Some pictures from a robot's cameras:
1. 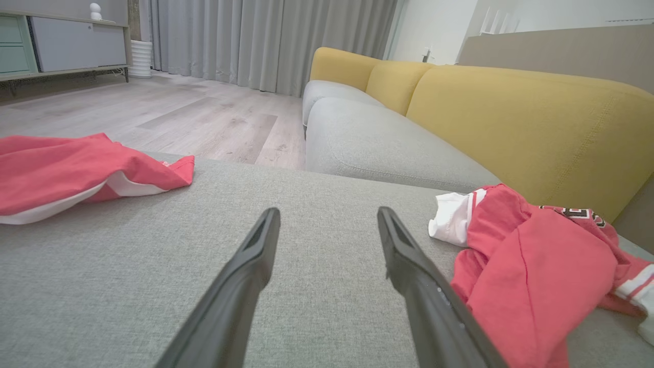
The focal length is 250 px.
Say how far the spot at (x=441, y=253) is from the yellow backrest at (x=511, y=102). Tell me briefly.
approx 32.9 in

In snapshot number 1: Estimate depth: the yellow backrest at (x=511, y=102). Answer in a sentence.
The camera is 32.5 in from the yellow backrest at (x=511, y=102).

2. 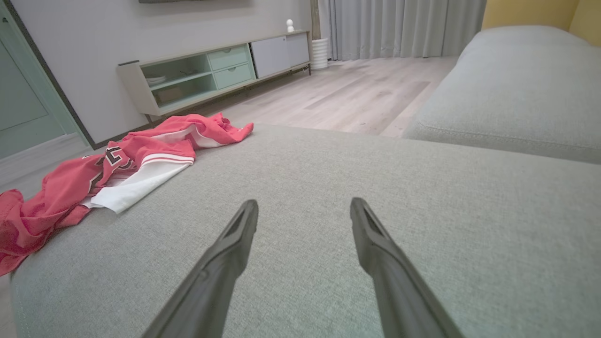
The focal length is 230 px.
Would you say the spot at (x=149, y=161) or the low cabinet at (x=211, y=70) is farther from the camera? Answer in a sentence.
The low cabinet at (x=211, y=70) is the more distant one.

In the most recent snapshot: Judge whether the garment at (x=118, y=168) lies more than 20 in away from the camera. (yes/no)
no

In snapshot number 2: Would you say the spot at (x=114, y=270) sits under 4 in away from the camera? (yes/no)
no

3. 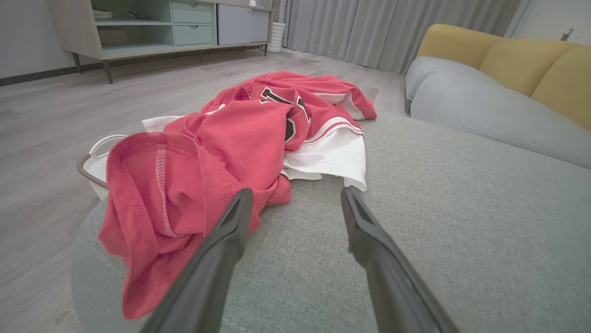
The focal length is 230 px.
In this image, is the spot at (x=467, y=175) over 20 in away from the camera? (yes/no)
no

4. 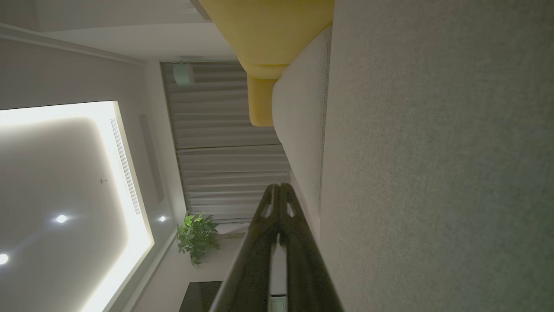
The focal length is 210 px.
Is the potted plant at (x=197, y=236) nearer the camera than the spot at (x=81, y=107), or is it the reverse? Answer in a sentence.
The spot at (x=81, y=107) is in front.

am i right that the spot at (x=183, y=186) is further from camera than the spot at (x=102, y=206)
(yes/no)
yes

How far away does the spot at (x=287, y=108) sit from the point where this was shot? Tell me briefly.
Close to 39.0 in.

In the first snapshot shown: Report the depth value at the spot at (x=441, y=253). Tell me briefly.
Roughly 10.7 in from the viewpoint.

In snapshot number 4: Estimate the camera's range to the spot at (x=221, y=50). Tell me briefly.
About 101.5 in from the camera.

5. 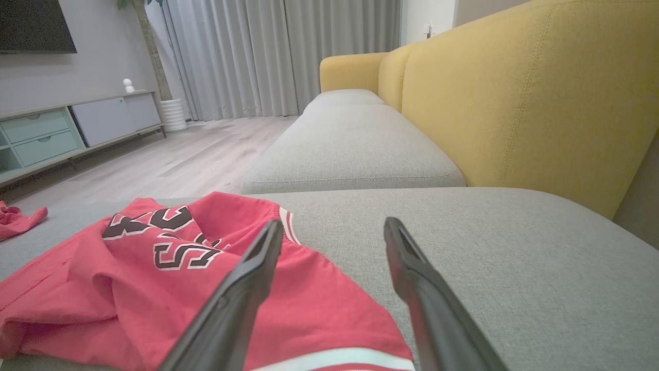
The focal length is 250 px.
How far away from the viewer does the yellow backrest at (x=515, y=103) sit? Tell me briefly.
Close to 18.8 in.

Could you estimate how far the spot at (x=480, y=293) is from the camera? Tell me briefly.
Approximately 8.7 in.

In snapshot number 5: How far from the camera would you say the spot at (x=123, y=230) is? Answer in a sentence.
The spot at (x=123, y=230) sits about 8.7 in away.

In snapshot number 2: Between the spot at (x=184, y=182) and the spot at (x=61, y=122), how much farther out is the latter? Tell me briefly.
72.1 in farther.

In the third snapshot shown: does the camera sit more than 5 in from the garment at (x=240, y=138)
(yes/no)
yes

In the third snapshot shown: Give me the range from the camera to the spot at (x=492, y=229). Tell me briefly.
Maybe 7.8 in.

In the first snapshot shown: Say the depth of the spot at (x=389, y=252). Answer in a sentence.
It's 3.4 in away.

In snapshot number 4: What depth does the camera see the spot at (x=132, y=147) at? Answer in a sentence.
Its depth is about 120.9 in.

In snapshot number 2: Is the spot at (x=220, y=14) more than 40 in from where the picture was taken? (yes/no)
yes

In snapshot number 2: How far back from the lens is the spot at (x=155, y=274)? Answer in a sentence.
I'd say 8.2 in.

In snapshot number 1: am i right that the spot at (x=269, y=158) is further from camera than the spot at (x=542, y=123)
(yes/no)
yes

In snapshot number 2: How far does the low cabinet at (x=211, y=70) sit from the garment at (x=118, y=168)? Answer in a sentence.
I get 75.4 in.

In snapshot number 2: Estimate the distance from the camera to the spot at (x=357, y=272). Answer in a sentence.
It's about 6.8 in away.

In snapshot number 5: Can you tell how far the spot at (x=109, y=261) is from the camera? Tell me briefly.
7.4 in from the camera.

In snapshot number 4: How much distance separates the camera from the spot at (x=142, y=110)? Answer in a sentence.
That's 130.0 in.

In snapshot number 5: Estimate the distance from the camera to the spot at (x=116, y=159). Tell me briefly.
About 86.1 in.

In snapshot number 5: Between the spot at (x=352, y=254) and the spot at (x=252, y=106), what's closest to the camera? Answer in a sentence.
It's the spot at (x=352, y=254).

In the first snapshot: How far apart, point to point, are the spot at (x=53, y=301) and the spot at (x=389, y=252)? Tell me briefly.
8.7 in

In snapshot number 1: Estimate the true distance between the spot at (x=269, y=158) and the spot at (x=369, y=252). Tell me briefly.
Roughly 48.4 in in a straight line.

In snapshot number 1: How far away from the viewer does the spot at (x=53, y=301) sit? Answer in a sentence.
The spot at (x=53, y=301) sits about 6.1 in away.

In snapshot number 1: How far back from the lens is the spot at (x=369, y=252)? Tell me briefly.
Somewhere near 10.0 in.

